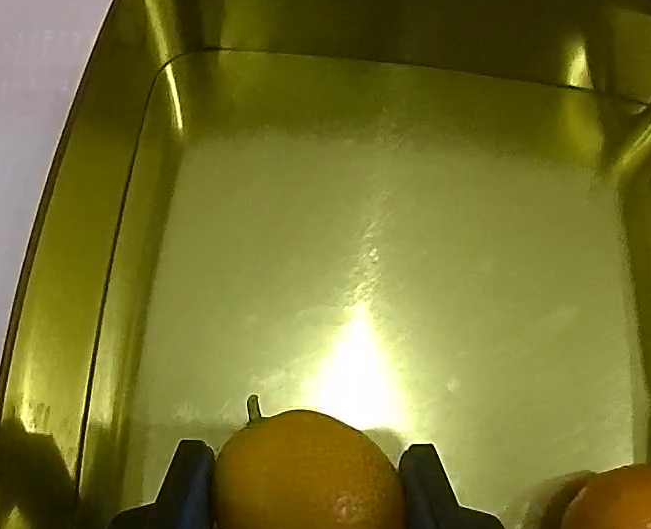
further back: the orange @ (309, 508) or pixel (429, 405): pixel (429, 405)
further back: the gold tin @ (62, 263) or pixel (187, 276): pixel (187, 276)
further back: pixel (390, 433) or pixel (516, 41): pixel (516, 41)
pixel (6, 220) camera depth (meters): 0.16
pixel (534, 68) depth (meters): 0.18
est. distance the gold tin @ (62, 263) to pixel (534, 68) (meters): 0.15
